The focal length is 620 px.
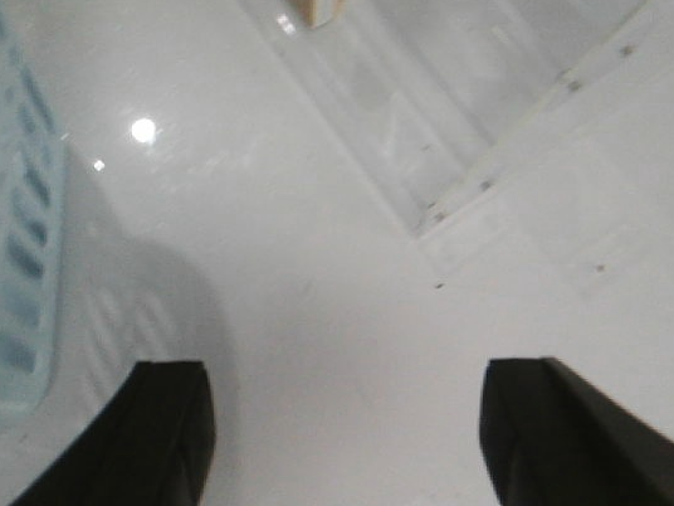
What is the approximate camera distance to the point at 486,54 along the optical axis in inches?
14.97

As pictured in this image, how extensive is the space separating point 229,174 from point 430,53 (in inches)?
5.71

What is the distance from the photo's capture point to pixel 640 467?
0.078 meters

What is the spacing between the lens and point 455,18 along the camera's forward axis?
15.29 inches

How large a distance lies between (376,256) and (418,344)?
0.170ft

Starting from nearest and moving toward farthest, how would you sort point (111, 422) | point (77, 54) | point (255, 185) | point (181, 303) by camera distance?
point (111, 422) → point (181, 303) → point (255, 185) → point (77, 54)

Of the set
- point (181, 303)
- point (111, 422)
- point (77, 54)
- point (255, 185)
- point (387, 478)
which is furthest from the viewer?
point (77, 54)

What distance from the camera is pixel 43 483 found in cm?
8.1

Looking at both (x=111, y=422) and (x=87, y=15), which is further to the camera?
(x=87, y=15)

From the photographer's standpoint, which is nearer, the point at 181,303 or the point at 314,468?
the point at 314,468

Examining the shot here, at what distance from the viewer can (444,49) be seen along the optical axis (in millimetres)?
380

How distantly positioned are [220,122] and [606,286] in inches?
9.15

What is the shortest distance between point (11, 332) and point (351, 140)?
201mm

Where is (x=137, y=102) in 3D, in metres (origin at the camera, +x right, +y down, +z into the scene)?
(-0.116, -0.088, 0.360)

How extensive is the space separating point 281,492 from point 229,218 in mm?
142

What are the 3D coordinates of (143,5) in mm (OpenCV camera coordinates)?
(-119, -153, 382)

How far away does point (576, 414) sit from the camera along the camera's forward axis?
3.75 inches

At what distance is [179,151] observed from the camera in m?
0.351

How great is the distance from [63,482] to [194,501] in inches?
1.00

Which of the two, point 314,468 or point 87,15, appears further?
point 87,15

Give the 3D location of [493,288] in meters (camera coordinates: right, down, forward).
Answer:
(0.083, 0.019, 0.331)

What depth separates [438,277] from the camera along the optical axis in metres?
0.332

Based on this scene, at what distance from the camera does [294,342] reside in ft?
1.043
